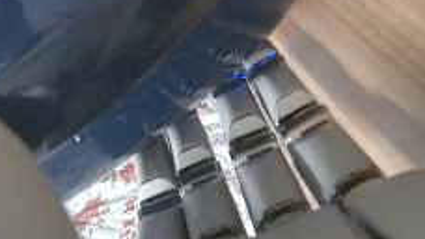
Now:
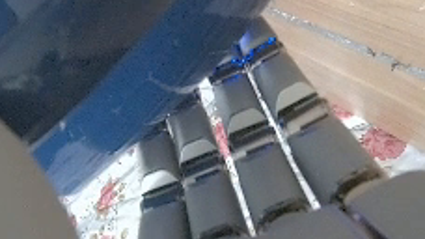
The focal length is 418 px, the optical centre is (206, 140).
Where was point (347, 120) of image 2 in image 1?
out of view
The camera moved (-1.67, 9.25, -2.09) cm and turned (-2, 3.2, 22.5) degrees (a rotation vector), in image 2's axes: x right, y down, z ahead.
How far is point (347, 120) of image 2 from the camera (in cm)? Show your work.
Same point in image 1: out of view, so can't triangulate
Depth by eye ~ 65.7 cm
